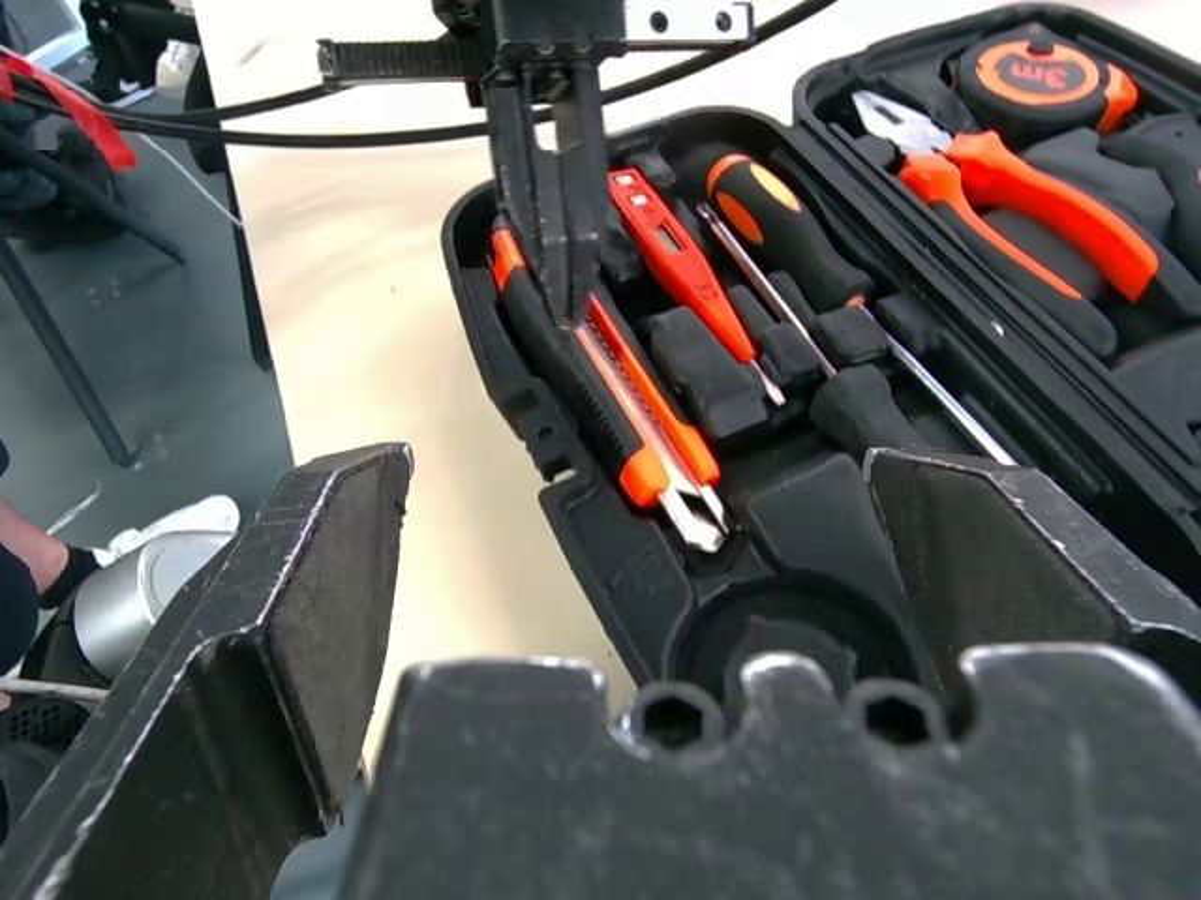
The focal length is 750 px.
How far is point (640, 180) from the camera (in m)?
0.288
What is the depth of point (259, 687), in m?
0.060
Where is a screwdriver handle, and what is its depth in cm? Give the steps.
Position in the image: (760, 207)
Edges: (751, 249), (802, 204)
Apparent size = √((802 − 751)² + (249 − 204)²) = 68 px
Physical size ≈ 2.3 cm
Depth = focal length × physical size ÷ apparent size = 750 × 2.3 ÷ 68 = 25.4 cm
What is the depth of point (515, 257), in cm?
25.6
